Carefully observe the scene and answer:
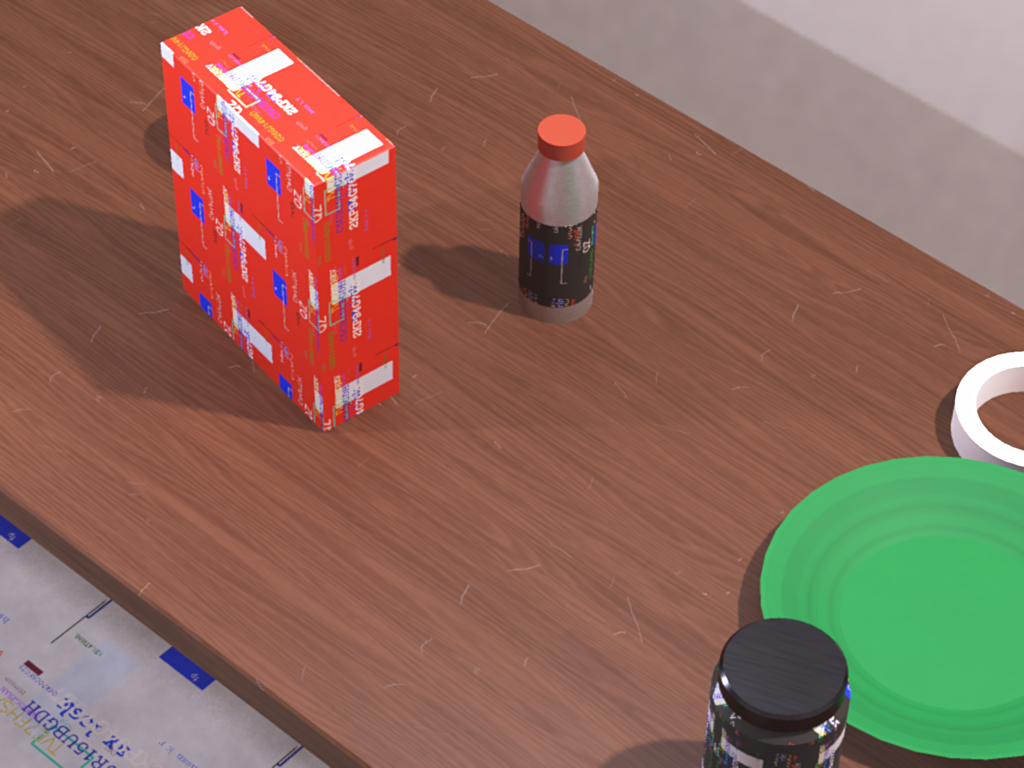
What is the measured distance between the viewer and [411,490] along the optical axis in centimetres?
176.2

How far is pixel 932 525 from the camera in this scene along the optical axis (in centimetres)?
174.1

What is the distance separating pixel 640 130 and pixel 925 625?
18.62 inches

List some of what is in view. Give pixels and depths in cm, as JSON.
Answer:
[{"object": "box", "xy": [284, 216], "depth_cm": 169.3}, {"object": "bottle", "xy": [558, 224], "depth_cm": 180.0}]

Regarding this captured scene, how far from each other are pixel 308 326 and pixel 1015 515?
0.449 m

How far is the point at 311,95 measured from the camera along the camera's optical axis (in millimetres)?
1696

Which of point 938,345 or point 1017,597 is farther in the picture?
point 938,345

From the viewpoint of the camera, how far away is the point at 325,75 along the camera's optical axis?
6.672ft

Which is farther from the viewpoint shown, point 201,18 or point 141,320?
point 201,18

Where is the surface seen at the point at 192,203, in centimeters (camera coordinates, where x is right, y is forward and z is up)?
(-20.3, 180.1, 11.5)

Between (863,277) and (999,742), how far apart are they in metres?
0.399

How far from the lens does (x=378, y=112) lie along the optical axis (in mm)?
2007

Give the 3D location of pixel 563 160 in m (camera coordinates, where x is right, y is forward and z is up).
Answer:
(0.032, 1.774, 0.140)

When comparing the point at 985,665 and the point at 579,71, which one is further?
the point at 579,71

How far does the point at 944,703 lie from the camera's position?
64.96 inches

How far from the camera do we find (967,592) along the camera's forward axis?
1.708m

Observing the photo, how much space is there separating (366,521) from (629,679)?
7.82 inches

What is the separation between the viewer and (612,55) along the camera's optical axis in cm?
247.5
